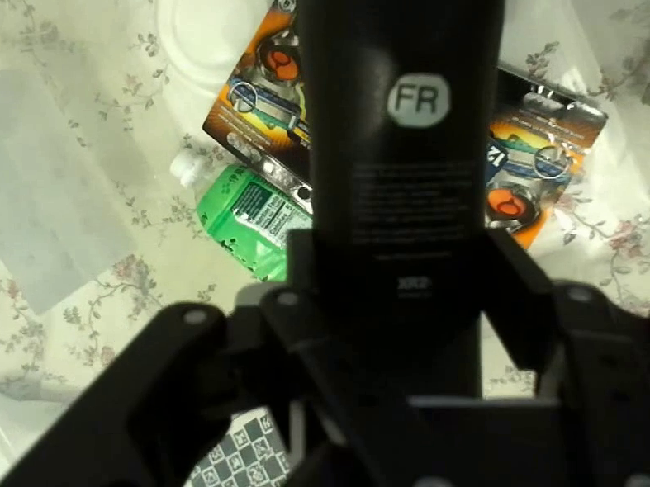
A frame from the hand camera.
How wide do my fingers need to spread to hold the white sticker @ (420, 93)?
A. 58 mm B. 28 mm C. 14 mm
C.
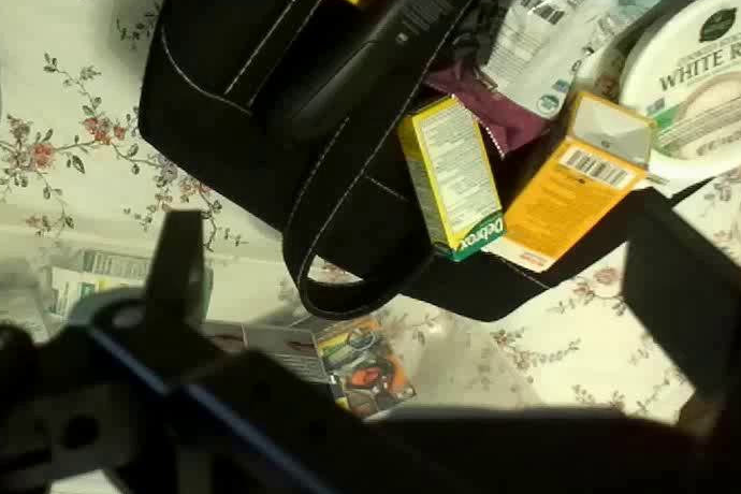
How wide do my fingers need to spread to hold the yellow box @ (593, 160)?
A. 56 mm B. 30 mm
A.
